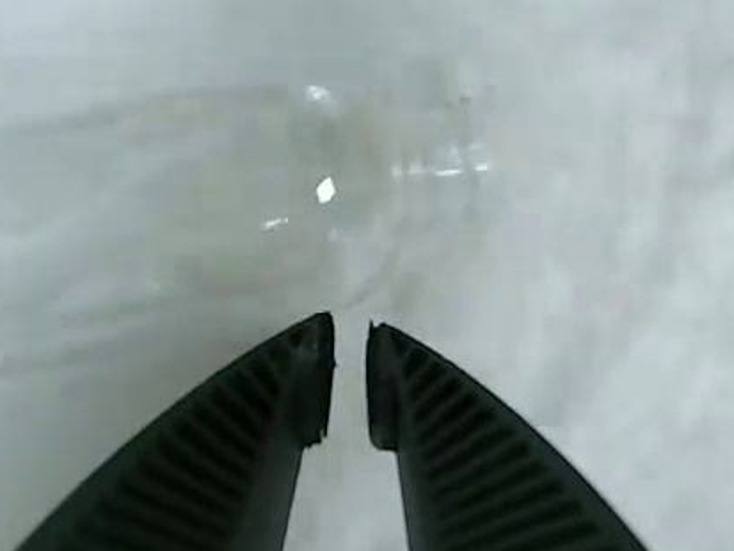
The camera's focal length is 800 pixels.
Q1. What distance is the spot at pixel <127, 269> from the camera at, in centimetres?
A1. 16.3 cm.

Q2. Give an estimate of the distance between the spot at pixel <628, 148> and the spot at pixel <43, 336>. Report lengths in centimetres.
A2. 12.5 cm.

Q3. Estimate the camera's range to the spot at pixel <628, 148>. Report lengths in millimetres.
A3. 166 mm.

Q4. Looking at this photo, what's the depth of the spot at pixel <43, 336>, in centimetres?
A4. 16.1 cm.

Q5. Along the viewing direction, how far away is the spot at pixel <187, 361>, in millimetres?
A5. 160 mm.

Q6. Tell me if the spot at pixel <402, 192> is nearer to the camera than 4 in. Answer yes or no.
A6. No.

